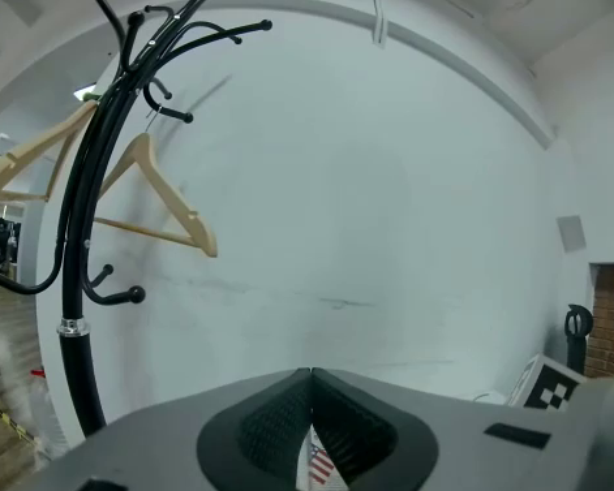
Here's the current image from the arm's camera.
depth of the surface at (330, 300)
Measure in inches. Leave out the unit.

17

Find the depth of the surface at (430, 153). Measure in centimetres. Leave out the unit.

53

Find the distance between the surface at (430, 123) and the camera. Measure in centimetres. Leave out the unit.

55

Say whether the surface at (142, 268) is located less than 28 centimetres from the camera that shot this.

nope

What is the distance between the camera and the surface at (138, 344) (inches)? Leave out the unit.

14

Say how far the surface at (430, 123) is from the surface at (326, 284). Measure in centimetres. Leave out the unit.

64

